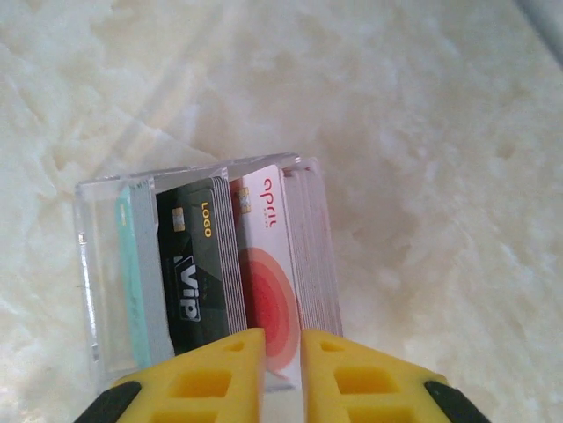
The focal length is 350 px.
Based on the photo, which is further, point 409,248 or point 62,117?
point 409,248

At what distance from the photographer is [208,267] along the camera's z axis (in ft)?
0.497

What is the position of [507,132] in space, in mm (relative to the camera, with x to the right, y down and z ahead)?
(165, -61, 251)

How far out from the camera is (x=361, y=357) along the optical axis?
73 mm

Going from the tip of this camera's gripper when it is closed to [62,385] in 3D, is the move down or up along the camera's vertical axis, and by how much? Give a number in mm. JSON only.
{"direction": "down", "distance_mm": 57}

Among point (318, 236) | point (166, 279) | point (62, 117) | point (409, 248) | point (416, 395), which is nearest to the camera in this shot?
point (416, 395)

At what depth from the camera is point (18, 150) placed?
0.191m

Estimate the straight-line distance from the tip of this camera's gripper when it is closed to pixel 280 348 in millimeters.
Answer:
49

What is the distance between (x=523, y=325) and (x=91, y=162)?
304mm

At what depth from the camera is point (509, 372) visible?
0.777ft

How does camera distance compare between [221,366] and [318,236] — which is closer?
[221,366]

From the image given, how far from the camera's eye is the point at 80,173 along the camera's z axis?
0.643ft

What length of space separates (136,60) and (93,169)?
71 millimetres

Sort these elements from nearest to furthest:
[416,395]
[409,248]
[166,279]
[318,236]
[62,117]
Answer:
1. [416,395]
2. [318,236]
3. [166,279]
4. [62,117]
5. [409,248]

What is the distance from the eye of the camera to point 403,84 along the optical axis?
238 millimetres

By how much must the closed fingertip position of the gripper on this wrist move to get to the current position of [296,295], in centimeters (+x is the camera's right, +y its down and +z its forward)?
(0.5, -0.5, 3.9)

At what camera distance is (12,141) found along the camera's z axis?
191mm

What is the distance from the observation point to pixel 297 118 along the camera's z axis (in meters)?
0.222

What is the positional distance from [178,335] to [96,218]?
0.275ft

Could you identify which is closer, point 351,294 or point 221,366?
point 221,366

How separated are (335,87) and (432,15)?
96mm

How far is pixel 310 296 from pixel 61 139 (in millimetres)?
167

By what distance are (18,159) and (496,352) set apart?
32.3 centimetres

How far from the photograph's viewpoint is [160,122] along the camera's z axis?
20.6 cm

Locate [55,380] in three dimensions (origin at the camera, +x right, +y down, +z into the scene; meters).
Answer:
(-0.122, 0.089, 0.185)

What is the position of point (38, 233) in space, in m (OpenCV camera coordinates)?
(-0.135, 0.010, 0.189)

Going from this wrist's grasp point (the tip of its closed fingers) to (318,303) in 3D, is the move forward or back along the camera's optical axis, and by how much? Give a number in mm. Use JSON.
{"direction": "forward", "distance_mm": 40}
